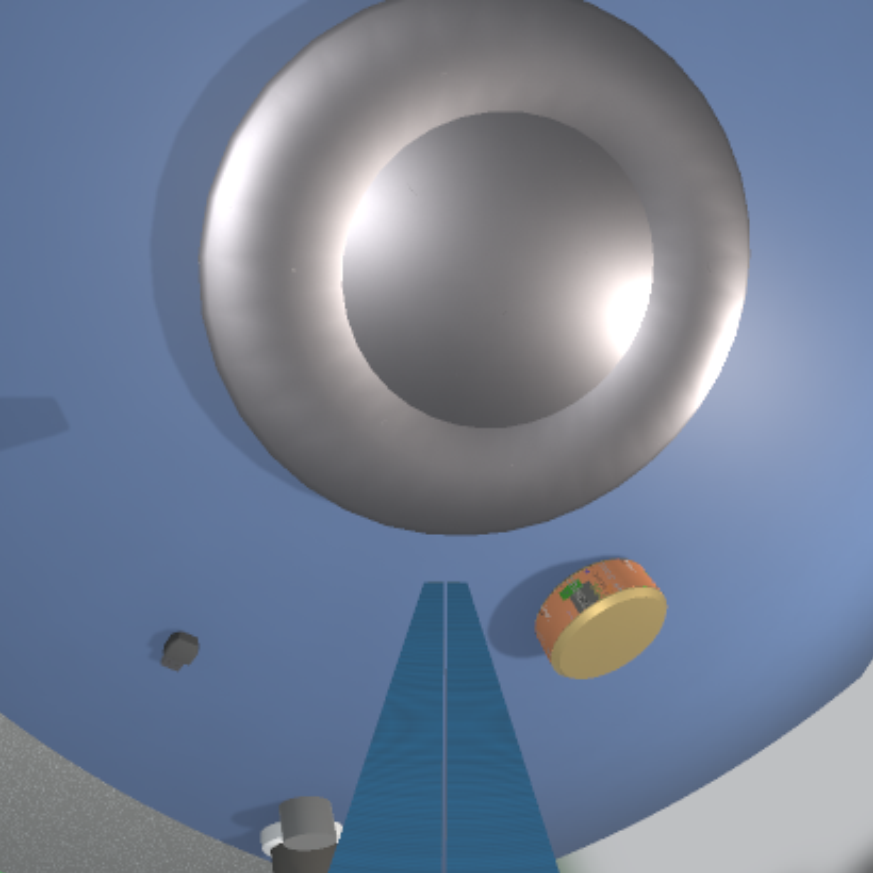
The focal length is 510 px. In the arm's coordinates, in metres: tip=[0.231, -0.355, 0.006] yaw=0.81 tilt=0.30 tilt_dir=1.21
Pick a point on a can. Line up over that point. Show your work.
Can: pixel (599, 618)
Going straight down, the gripper lands at: (385, 434)
Gap right in the image ≈ 0.112 m
Gap up in the image ≈ -0.119 m
Image right, in the arm's axes = (cos(yaw), sin(yaw)) = (cos(0.81), sin(0.81)) = (0.689, 0.724)
Image up, in the arm's axes = (-sin(yaw), cos(yaw)) = (-0.724, 0.689)
Move = gap right · image right + gap up · image up = 0.112 · (0.689, 0.724) + (-0.119) · (-0.724, 0.689) = (0.163, -0.001) m
Target = tip + move = (0.231, -0.355) + (0.163, -0.001) = (0.394, -0.356) m
Length of the move = √(0.163² + (-0.001)²) = 0.163 m
Already lined up (within 0.02 m)? 0.163 ≥ 0.02, so no
